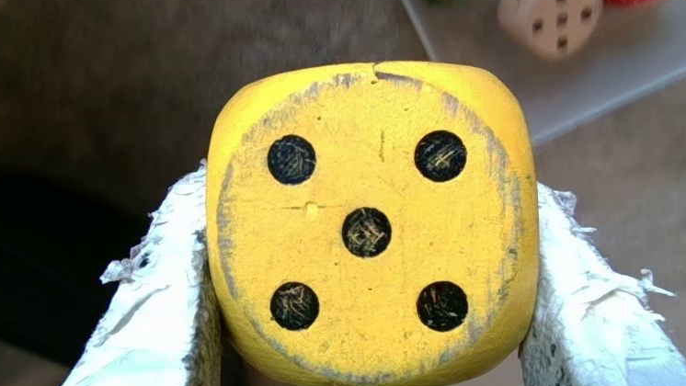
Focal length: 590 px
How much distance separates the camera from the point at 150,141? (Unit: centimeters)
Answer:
48.2
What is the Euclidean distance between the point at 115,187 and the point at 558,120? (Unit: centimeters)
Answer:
35.6
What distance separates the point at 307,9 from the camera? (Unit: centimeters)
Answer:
43.4
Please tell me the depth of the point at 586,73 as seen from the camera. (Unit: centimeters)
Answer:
43.0
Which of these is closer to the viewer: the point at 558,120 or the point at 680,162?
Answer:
point at 558,120
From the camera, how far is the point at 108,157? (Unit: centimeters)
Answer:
48.9
